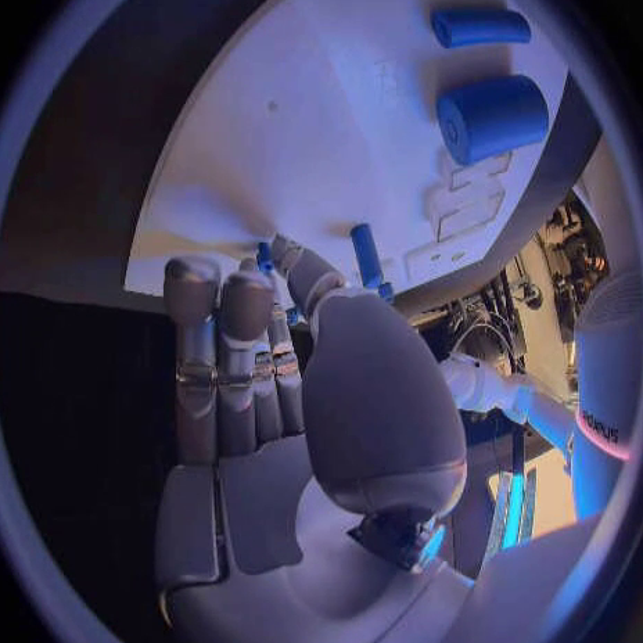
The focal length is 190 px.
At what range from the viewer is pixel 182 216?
0.286ft

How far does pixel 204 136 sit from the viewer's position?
2.24 inches

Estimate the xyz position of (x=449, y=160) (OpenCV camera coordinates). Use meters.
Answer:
(0.089, -0.089, 0.093)

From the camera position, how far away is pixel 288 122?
66 millimetres

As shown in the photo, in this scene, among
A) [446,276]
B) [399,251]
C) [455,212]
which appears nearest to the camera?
[455,212]

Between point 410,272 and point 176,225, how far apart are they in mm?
280

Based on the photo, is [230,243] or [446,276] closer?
[230,243]

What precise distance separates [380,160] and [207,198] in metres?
0.102

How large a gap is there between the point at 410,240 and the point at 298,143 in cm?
15.2

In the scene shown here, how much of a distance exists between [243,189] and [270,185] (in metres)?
0.016

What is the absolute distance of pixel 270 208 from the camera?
10.8cm

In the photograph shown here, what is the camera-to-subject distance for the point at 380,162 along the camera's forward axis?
0.095 m

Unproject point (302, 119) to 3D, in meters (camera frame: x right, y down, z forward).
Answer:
(-0.008, -0.074, 0.066)

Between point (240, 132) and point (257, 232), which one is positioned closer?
point (240, 132)

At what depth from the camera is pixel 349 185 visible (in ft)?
0.351

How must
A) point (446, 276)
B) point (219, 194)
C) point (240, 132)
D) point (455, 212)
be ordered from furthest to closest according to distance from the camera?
point (446, 276) → point (455, 212) → point (219, 194) → point (240, 132)

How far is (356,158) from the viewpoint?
0.298ft

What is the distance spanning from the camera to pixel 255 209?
0.105m

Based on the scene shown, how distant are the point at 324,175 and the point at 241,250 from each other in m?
0.078

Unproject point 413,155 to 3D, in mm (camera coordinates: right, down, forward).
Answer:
(58, -83, 92)

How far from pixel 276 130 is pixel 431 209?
13.5cm

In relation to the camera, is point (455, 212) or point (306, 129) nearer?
point (306, 129)

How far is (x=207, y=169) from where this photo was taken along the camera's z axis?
7.1 cm
